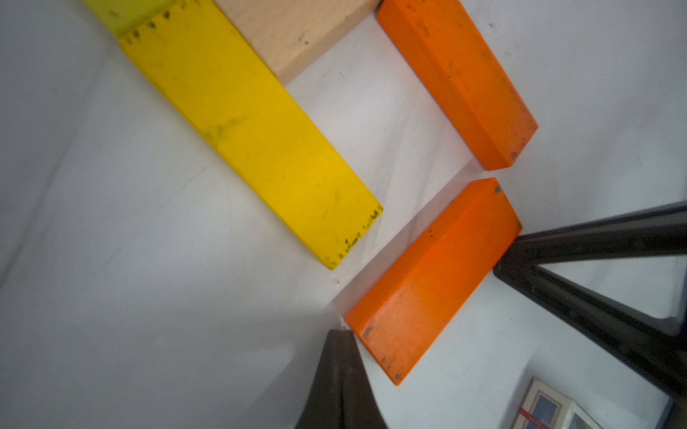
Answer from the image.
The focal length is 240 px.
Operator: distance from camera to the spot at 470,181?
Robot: 12.0 centimetres or so.
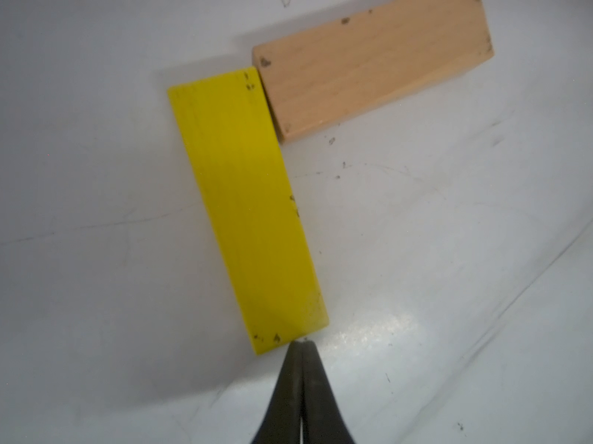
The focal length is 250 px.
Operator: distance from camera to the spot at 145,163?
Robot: 9.1 centimetres or so.
